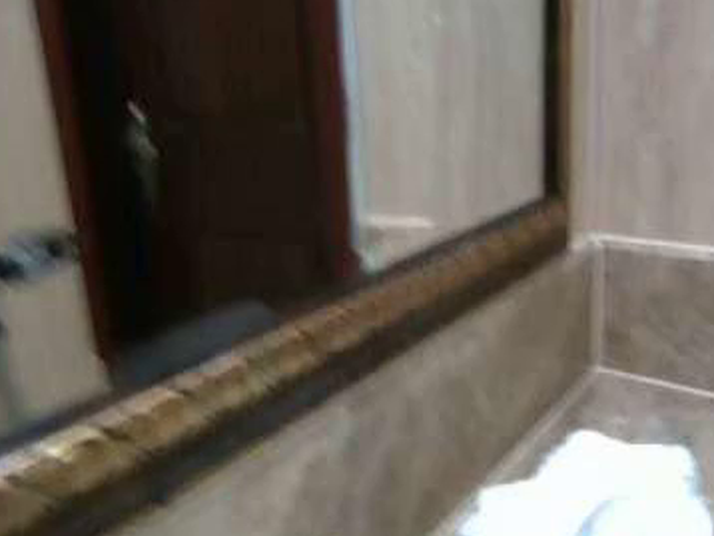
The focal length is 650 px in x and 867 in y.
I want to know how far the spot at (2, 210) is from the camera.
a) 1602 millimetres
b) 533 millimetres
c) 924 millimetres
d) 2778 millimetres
a) 1602 millimetres
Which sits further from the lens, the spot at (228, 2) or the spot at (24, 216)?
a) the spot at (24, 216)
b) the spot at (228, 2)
a) the spot at (24, 216)
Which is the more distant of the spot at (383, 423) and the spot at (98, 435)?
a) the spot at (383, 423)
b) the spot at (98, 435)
a) the spot at (383, 423)
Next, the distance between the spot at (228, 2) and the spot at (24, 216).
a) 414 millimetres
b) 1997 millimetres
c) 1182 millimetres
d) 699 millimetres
d) 699 millimetres
